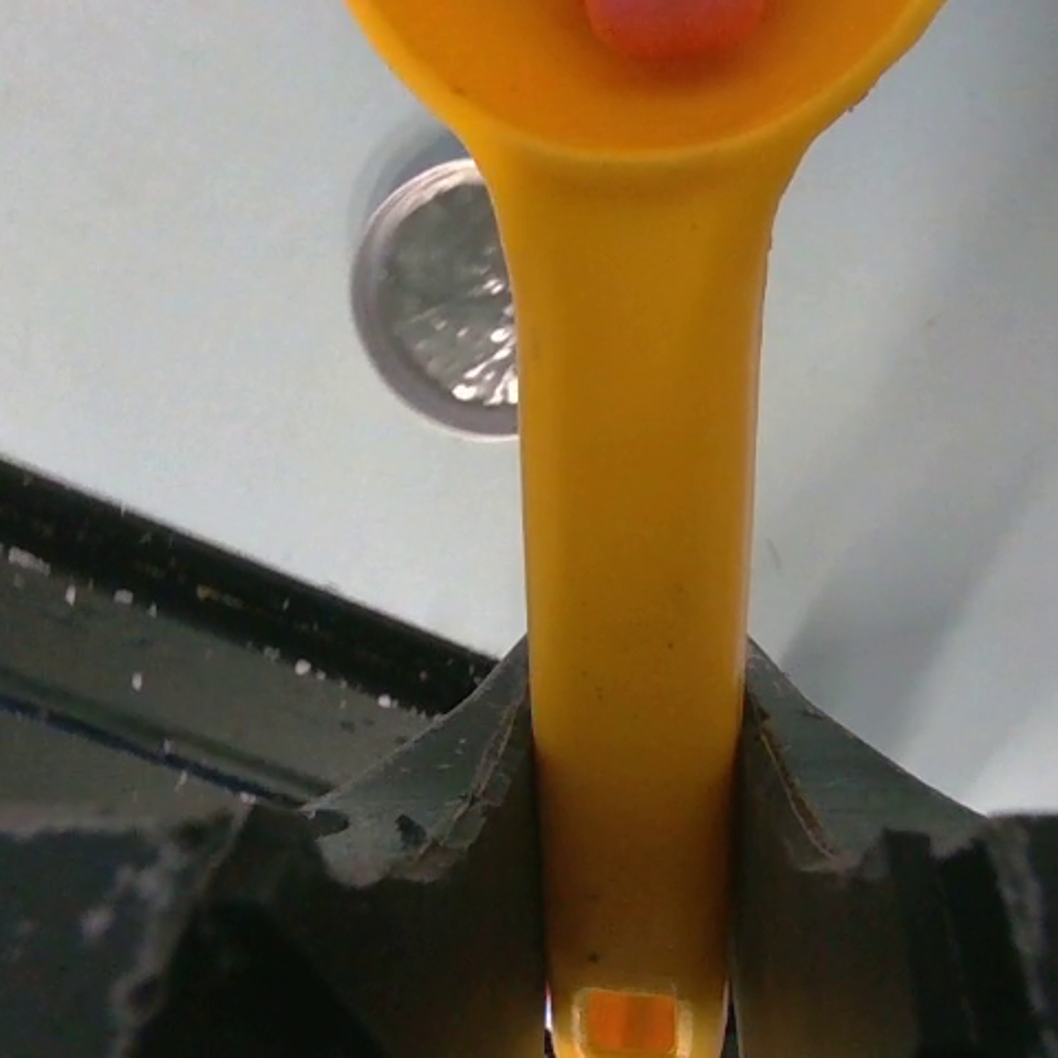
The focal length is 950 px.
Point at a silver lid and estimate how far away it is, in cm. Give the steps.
Pixel: (435, 309)
Opposite edges: (407, 181), (457, 428)
Apparent span = sqrt((457 - 407)**2 + (428 - 181)**2) = 252 px
True span ~ 7.8 cm
Distance from the camera = focal length * true span / apparent span = 950 * 7.8 / 252 = 29.4 cm
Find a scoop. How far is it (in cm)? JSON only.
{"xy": [635, 153], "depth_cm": 7.5}
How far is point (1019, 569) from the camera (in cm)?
34.6
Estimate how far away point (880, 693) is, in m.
0.362
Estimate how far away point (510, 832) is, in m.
0.091
